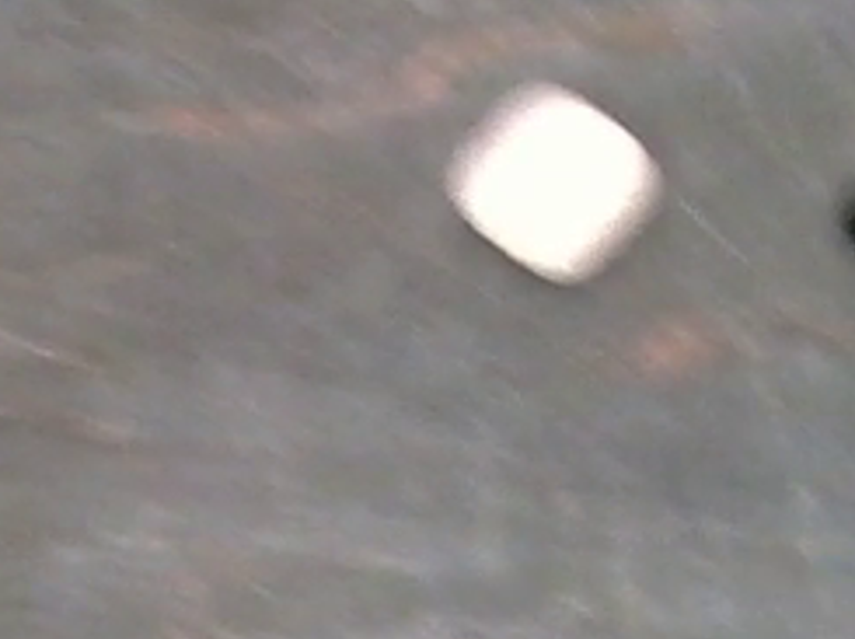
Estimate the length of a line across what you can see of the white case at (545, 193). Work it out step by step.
Real size ≈ 4.6 cm
Edge pixels: (499, 249), (609, 117)
Size in pixels = √((609 - 499)² + (249 - 117)²) = 172 px
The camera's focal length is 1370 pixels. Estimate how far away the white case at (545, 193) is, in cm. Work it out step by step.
Depth = focal length · real size / size in pixels = 1370 · 4.6 / 172 = 36.6 cm
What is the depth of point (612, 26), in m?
0.396
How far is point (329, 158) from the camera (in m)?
0.409
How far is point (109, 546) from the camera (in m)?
0.389
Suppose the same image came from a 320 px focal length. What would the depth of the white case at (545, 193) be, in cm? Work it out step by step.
Depth = focal length · real size / size in pixels = 320 · 4.6 / 172 = 8.6 cm
